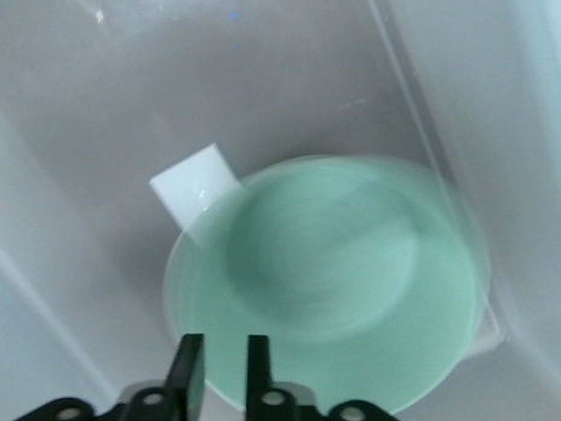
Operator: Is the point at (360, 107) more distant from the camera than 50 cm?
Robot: No
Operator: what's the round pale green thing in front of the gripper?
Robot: A bowl
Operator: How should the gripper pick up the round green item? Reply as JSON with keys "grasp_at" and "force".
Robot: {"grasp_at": "rim, one finger inside and one outside", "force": "gentle"}
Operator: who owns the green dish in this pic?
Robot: Can't tell from the photo, nothing in it shows who owns the dish.
